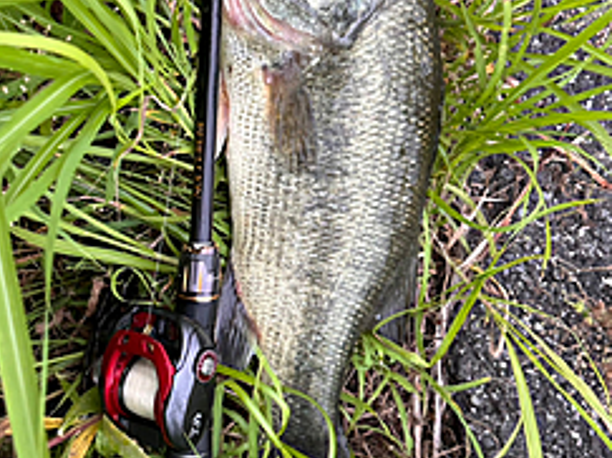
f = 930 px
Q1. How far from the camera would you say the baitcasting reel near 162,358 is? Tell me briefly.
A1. About 475 millimetres.

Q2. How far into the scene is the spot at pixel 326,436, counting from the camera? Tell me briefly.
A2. About 557 millimetres from the camera.

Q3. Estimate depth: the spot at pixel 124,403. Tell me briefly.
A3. Depth: 493 millimetres.

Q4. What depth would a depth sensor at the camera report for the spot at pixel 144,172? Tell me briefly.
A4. 552 millimetres, roughly.

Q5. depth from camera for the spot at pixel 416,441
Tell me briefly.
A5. That's 617 millimetres.

